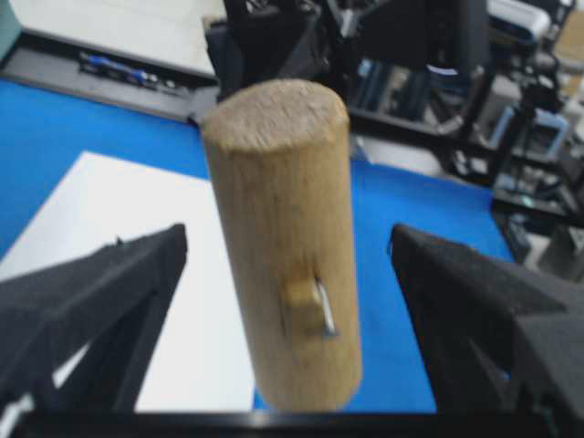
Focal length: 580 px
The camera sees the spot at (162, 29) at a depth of 2827 mm.
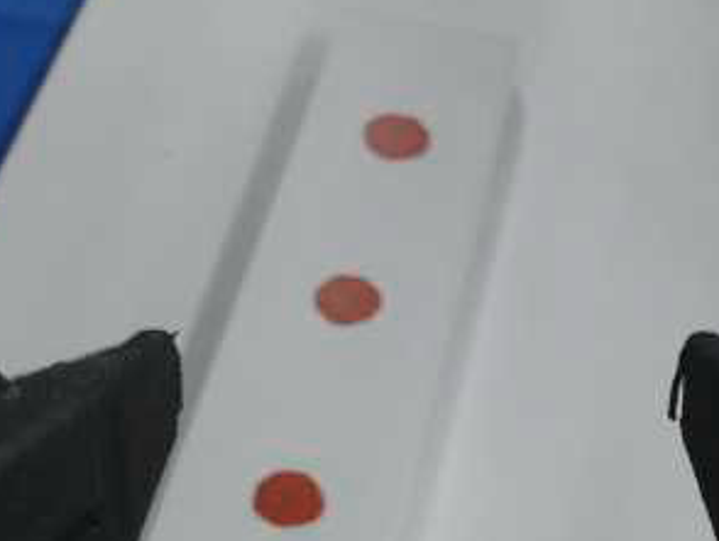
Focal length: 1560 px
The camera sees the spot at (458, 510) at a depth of 374 mm.
